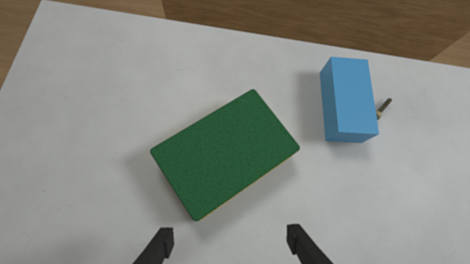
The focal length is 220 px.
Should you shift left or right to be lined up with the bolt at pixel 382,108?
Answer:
right
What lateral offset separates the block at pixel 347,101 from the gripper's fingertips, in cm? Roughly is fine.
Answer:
right: 11 cm
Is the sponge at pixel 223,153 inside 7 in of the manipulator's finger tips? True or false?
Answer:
true
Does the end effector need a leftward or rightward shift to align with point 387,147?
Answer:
right
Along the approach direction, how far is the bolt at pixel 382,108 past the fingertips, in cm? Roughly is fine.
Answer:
11 cm
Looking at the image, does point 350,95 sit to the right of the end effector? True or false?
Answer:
true
